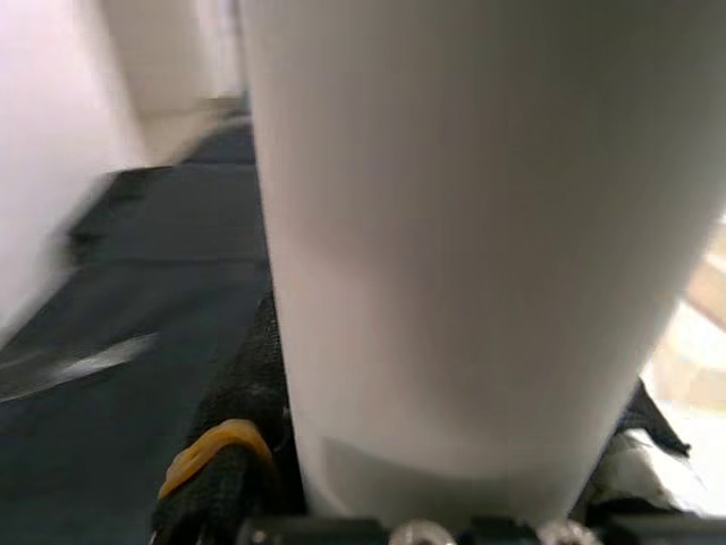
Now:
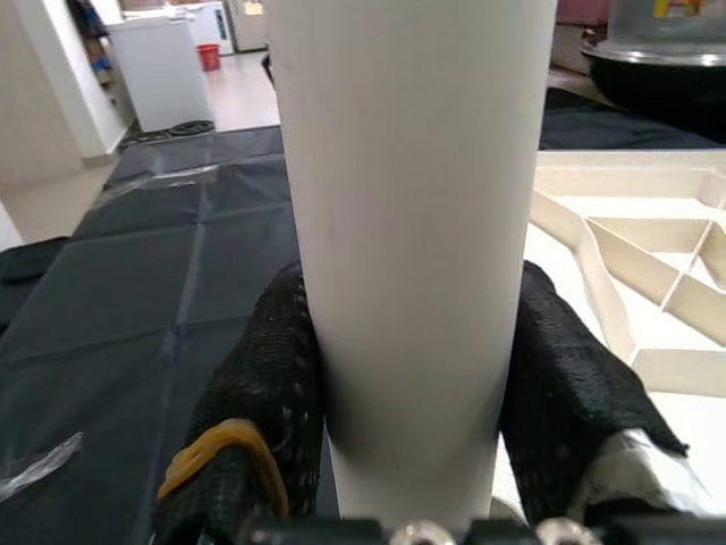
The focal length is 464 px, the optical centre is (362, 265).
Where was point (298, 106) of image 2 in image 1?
moved
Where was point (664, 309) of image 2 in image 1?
out of view
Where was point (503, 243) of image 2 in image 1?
moved
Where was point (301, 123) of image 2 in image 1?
moved
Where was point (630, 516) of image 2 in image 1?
on the gripper
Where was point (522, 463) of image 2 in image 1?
on the gripper
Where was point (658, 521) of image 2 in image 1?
on the gripper
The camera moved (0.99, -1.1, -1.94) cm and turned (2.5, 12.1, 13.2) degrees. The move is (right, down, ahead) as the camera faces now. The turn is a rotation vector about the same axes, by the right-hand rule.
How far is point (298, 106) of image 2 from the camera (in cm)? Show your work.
In image 1: it moved, so can't triangulate
Estimated depth ≈ 5.7 cm
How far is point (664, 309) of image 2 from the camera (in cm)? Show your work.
In image 1: out of view, so can't triangulate
Estimated depth ≈ 34.0 cm
